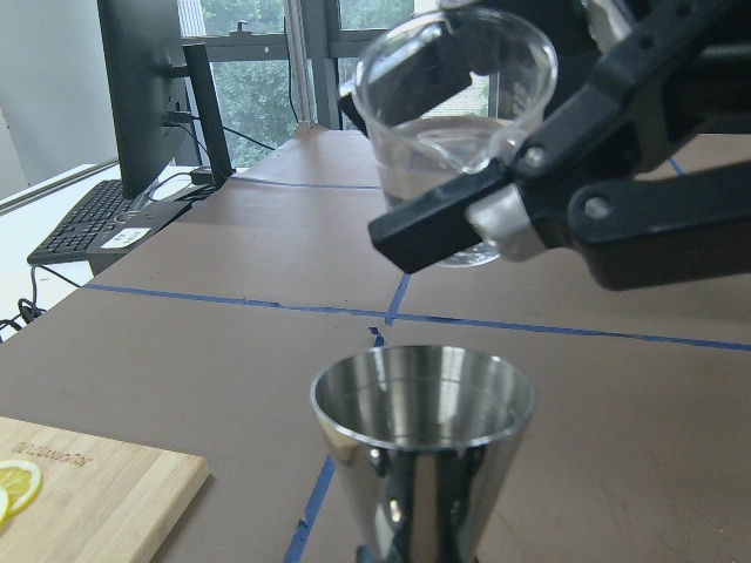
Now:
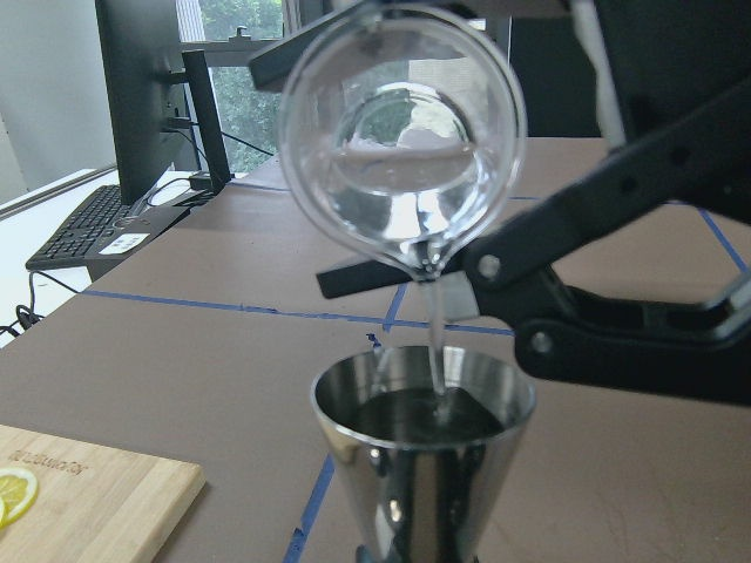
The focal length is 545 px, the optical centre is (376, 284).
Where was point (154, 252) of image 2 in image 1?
[156, 246]
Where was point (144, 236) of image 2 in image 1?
[146, 230]
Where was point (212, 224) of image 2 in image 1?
[214, 218]
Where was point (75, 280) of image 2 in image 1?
[77, 275]
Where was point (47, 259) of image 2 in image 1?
[49, 254]
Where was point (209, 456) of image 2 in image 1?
[212, 449]
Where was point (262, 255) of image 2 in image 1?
[264, 249]
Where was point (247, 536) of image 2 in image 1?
[250, 528]
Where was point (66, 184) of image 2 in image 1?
[67, 179]
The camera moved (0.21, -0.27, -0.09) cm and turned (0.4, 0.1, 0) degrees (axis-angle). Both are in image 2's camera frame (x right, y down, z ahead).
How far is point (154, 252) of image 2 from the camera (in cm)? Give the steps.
In image 1: (156, 246)
Lens distortion: small
Without the rotation = (156, 246) rotated by (-0.4, -0.1, 0) degrees = (155, 250)
Shift in y = 250 - 252 = -2 px, too small to triangulate
Depth ~ 78.2 cm
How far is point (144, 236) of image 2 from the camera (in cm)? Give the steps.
In image 1: (146, 230)
Lens distortion: small
Without the rotation = (146, 230) rotated by (-0.4, -0.1, 0) degrees = (145, 234)
Shift in y = 234 - 236 = -2 px, too small to triangulate
Depth ~ 92.6 cm
